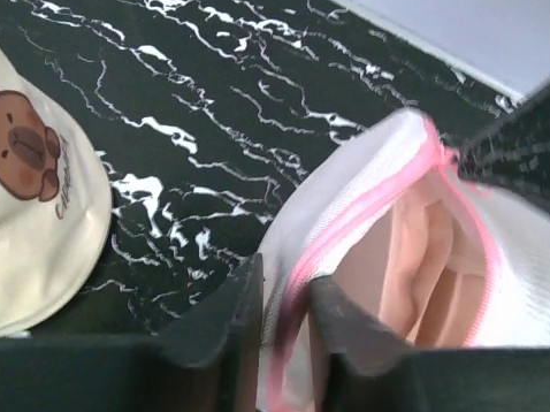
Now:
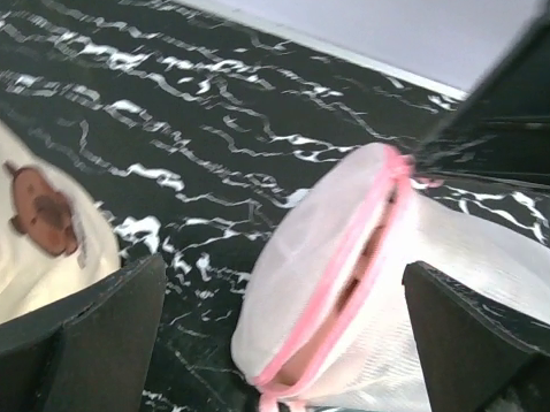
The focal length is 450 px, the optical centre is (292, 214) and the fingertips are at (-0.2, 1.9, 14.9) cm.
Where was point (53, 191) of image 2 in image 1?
[42, 126]
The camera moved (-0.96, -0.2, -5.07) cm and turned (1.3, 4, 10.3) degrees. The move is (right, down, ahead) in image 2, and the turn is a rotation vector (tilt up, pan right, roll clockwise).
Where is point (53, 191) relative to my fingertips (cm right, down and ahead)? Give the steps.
In image 1: (42, 126)
Lens distortion: small
Corrected for the turn = (42, 126) rotated by (-1.3, -4, -10.3) degrees = (-11, 184)
Shift in x = -11 - 53 = -64 px
Pixels from centre = -11 - 292 = -303 px
Depth = (focal length * move right - pixels from centre * move ahead) / shift = (450 * (-0.96) - (-303) * (-5.07)) / (-64) = (-432 - 1536.21) / (-64) = -1968.21 / (-64) = 30.8 cm
Right of the camera = (x - centre x) * depth / focal length = (53 - 292) * 30.8 / 450 = -16.4 cm
Down from the camera = (y - centre y) * depth / focal length = (191 - 214) * 30.8 / 450 = -1.6 cm
Offset = (right, down, depth) - fingertips = (-16.4, -1.6, 30.8) - (-0.2, 1.9, 14.9) = (-16.2, -3.5, 15.9) cm
Would closing now pinch that exact spot? no
